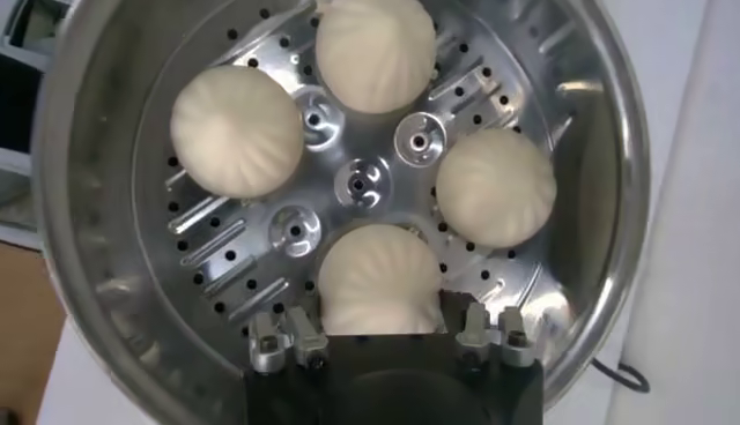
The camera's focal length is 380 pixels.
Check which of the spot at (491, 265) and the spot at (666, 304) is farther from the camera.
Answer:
the spot at (666, 304)
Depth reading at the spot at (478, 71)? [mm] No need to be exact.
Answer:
about 260 mm
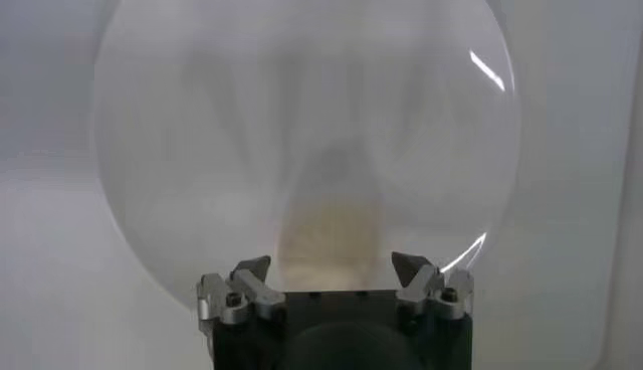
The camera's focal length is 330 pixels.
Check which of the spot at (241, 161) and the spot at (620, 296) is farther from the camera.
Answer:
the spot at (620, 296)
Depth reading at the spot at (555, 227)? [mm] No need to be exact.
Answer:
about 321 mm
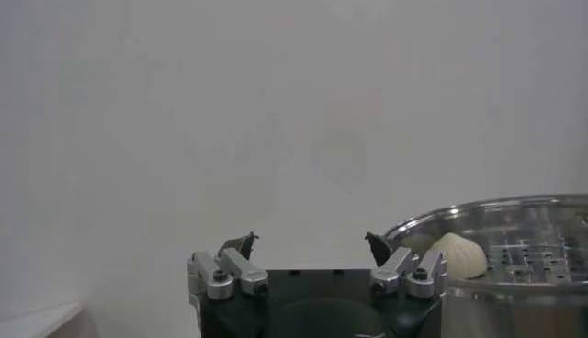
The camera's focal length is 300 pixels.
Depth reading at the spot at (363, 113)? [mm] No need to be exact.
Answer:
about 678 mm
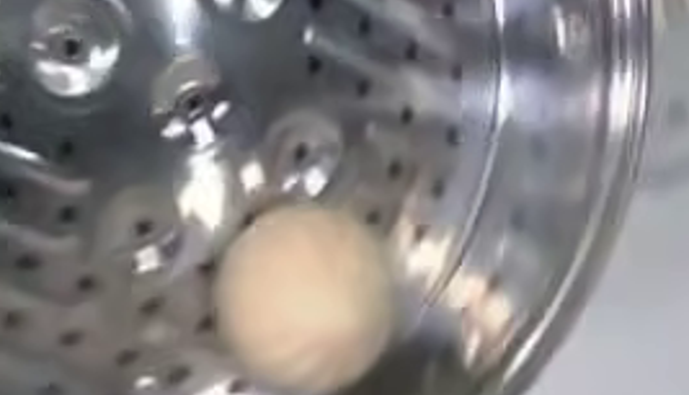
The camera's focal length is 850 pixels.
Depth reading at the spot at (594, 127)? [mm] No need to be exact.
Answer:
about 355 mm
